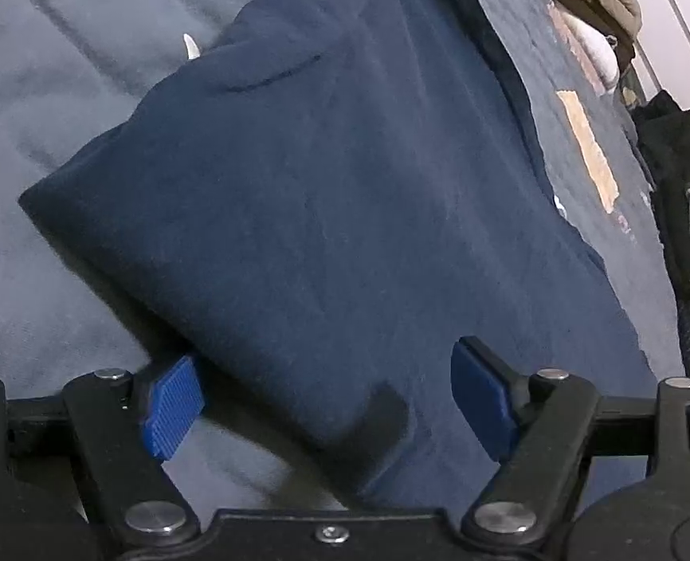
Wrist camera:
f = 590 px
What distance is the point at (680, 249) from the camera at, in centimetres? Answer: 110.9 cm.
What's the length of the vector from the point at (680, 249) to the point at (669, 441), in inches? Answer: 48.2 in.
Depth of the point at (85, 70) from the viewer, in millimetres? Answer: 145 mm.
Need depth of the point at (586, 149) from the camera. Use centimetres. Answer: 78.3 cm.
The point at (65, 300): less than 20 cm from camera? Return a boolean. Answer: True
